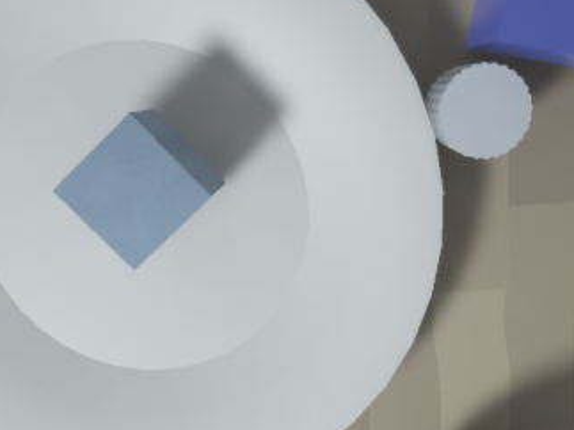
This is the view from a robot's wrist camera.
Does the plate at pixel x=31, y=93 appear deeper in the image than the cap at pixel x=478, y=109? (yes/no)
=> Yes
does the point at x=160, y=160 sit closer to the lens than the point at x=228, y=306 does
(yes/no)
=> Yes
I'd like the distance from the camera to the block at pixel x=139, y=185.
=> Roughly 8.0 in from the viewpoint.
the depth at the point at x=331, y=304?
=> Depth: 9.1 in.
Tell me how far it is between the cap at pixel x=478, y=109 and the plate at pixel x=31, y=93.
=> Somewhere around 5.1 in.
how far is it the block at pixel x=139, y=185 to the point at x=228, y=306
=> approx 2.2 in
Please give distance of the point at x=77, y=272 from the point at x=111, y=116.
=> Roughly 2.0 in.
